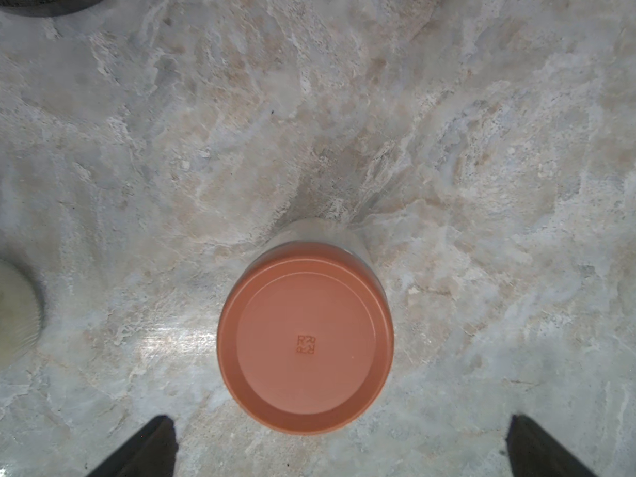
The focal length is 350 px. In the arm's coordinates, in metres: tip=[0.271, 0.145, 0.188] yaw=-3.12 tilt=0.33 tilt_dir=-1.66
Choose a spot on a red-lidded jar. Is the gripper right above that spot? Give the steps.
Red-lidded jar: at (304, 336)
Spot straight below the gripper: (344, 342)
Error right in the picture ~ -0.017 m
Error up in the picture ~ 0.002 m
Picture right, in the arm's axes = (cos(yaw), sin(yaw)) = (cos(-3.12), sin(-3.12)) = (-1.000, -0.022)
Picture up, in the arm's axes = (-sin(yaw), cos(yaw)) = (0.022, -1.000)
Move = error right * picture right + error up * picture up = -0.017 * (-1.000, -0.022) + 0.002 * (0.022, -1.000) = (0.017, -0.002) m
Goal = tip + move = (0.271, 0.145) + (0.017, -0.002) = (0.288, 0.143) m
Length of the move = sqrt(0.017**2 + (-0.002)**2) = 0.017 m
Lined up (within 0.02 m)? 0.017 < 0.02, so yes
